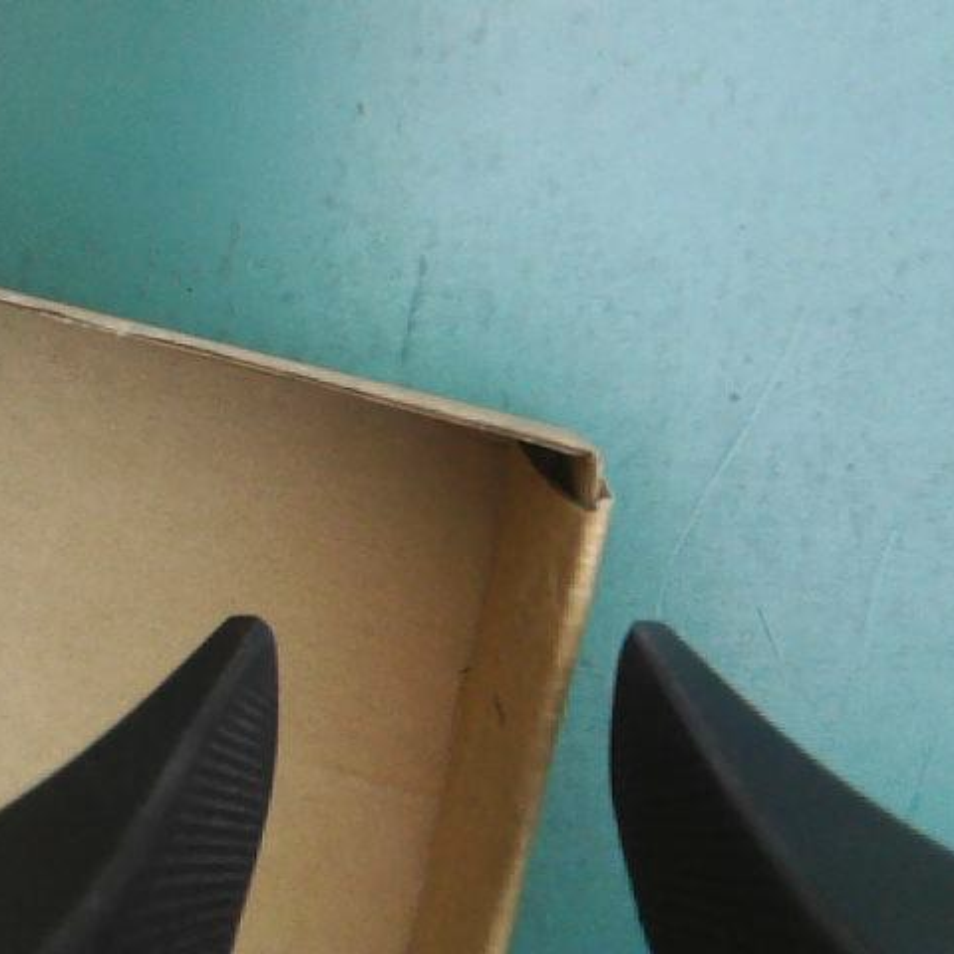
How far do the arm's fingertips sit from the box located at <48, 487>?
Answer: 15.1 centimeters
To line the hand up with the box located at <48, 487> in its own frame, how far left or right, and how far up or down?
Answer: 9.5 centimeters left, 2.4 centimeters down
